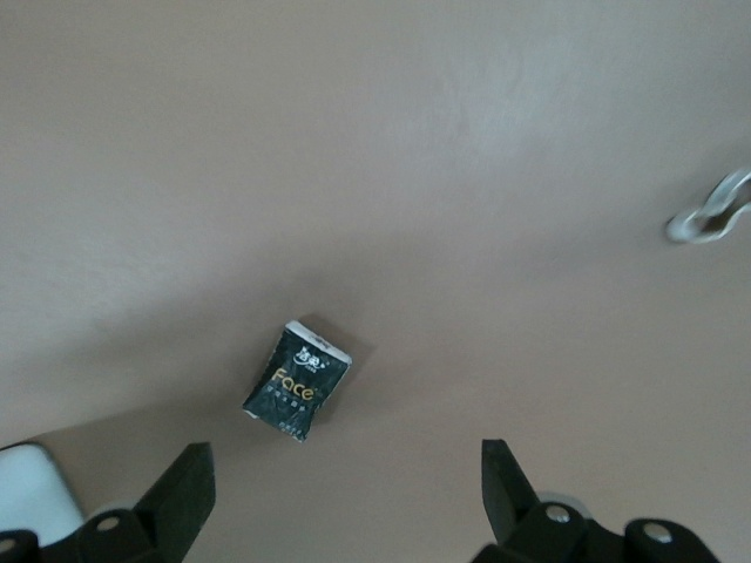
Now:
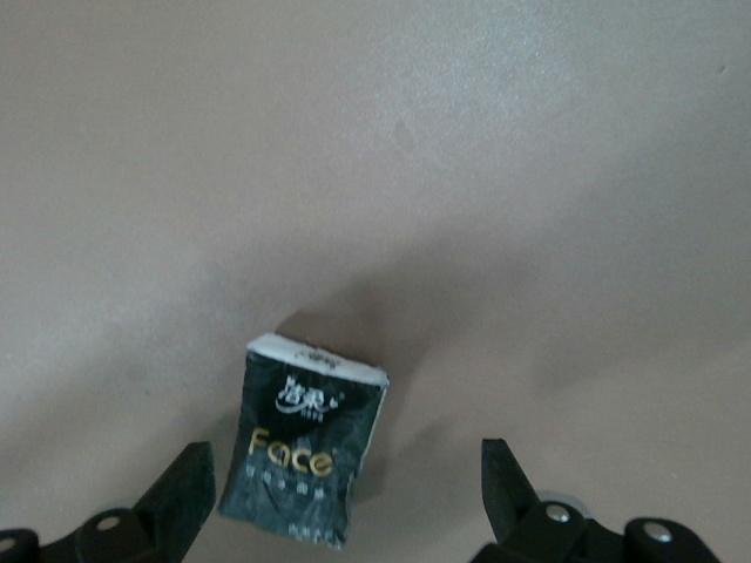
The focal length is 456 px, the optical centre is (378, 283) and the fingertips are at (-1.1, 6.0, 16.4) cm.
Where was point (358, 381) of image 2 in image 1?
[337, 358]
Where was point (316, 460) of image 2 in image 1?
[305, 391]
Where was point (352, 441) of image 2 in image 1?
[326, 387]
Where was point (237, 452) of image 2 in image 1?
[265, 377]
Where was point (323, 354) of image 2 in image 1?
[322, 340]
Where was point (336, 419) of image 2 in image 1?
[321, 374]
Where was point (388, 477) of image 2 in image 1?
[336, 414]
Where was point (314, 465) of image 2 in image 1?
[304, 394]
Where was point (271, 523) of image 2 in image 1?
[271, 419]
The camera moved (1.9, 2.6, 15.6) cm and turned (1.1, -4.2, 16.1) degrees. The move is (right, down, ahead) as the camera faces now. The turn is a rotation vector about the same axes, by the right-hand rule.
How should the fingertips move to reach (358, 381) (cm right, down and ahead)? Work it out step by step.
In image 1: (337, 358)
Lens distortion: small
Corrected for the turn = (337, 358) rotated by (-1.1, 4.2, -16.1) degrees = (394, 371)
Shift in x = 394 - 358 = 36 px
Pixels from centre = 394 - 378 = 16 px
Depth = (focal length · move right - pixels from centre · move ahead) / shift = (456 · 1.9 - 16 · 15.6) / 36 = (866.4 - 249.6) / 36 = 616.8 / 36 = 17.1 cm
Right of the camera = (x - centre x) · depth / focal length = (358 - 378) · 17.1 / 456 = -0.8 cm
Down from the camera = (y - centre y) · depth / focal length = (381 - 283) · 17.1 / 456 = 3.7 cm
Offset = (right, down, depth) - fingertips = (-0.8, 3.7, 17.1) - (-1.1, 6.0, 16.4) = (0.3, -2.3, 0.7) cm
If I closed now, would that point be between the fingertips? no
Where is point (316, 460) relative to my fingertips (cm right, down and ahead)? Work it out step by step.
In image 1: (305, 391)
Lens distortion: small
Corrected for the turn = (305, 391) rotated by (-1.1, 4.2, -16.1) degrees = (372, 411)
Shift in x = 372 - 316 = 56 px
Pixels from centre = 372 - 378 = -6 px
Depth = (focal length · move right - pixels from centre · move ahead) / shift = (456 · 1.9 - (-6) · 15.6) / 56 = (866.4 - (-93.6)) / 56 = 960 / 56 = 17.1 cm
Right of the camera = (x - centre x) · depth / focal length = (316 - 378) · 17.1 / 456 = -2.3 cm
Down from the camera = (y - centre y) · depth / focal length = (460 - 283) · 17.1 / 456 = 6.6 cm
Offset = (right, down, depth) - fingertips = (-2.3, 6.6, 17.1) - (-1.1, 6.0, 16.4) = (-1.2, 0.6, 0.7) cm
If I closed now, would that point be between the fingertips? maybe
